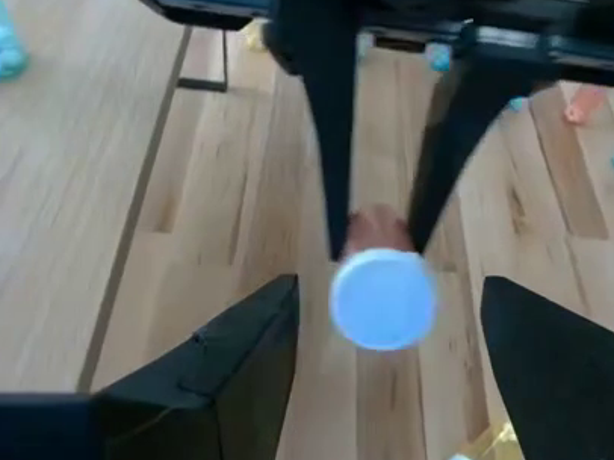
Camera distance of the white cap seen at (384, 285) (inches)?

4.8

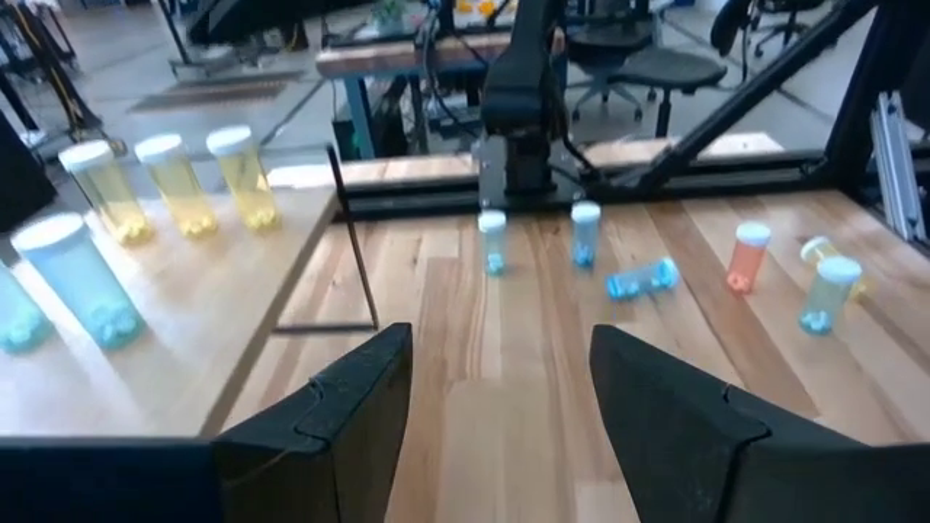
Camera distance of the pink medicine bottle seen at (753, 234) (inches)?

15.4

